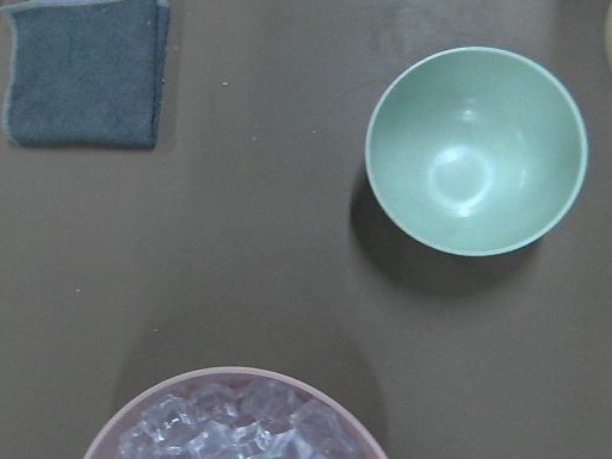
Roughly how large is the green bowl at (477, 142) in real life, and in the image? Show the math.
Real size ≈ 13.4 cm
Edges: (365, 151), (586, 151)
Size in the image = 586 − 365 = 221 px
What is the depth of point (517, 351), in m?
0.39
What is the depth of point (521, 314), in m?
0.39
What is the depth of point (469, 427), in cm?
38.5
